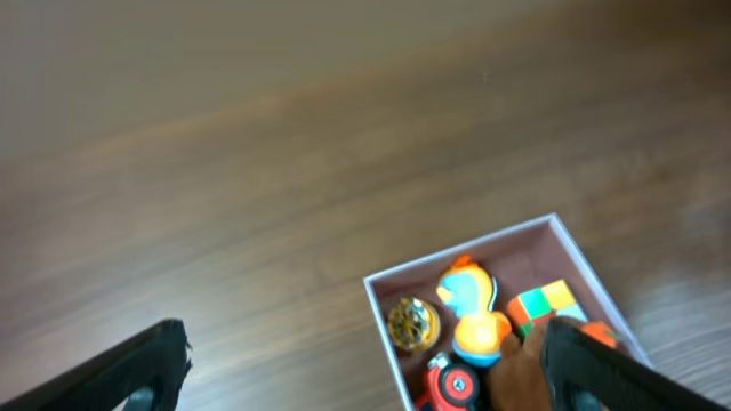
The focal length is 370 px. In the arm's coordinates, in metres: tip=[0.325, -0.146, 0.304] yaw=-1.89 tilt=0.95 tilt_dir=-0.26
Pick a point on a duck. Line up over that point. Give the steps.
Duck: at (468, 285)
Where the gripper would land: (390, 387)
Error right in the picture ≈ 0.080 m
Error up in the picture ≈ 0.086 m
Picture right, in the arm's axes = (cos(yaw), sin(yaw)) = (cos(-1.89), sin(-1.89)) = (-0.314, -0.949)
Picture up, in the arm's axes = (-sin(yaw), cos(yaw)) = (0.949, -0.314)
Move = error right × picture right + error up × picture up = 0.080 × (-0.314, -0.949) + 0.086 × (0.949, -0.314) = (0.056, -0.103) m
New position = tip + move = (0.325, -0.146) + (0.056, -0.103) = (0.381, -0.249) m
Length of the move = √(0.056² + (-0.103)²) = 0.117 m
Lined up to begin with (within 0.02 m)? 0.117 ≥ 0.02, so no
